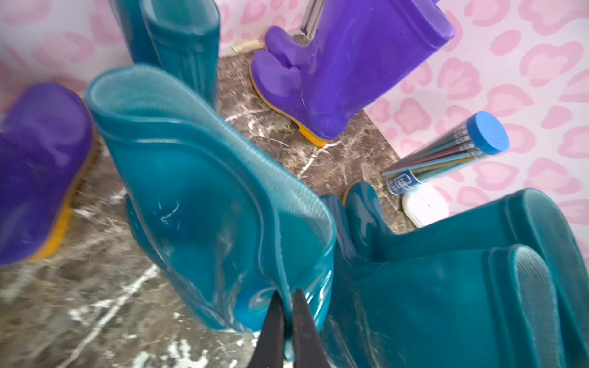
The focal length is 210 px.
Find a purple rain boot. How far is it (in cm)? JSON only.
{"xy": [46, 127], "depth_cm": 27.9}
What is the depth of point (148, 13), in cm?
11.6
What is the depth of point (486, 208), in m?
0.202
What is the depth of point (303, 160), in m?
0.443
